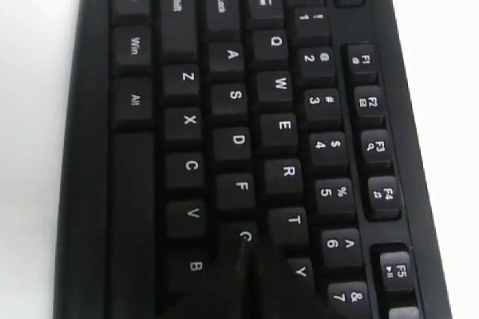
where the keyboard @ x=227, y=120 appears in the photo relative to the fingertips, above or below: Above.
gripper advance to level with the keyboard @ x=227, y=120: 56 millimeters.
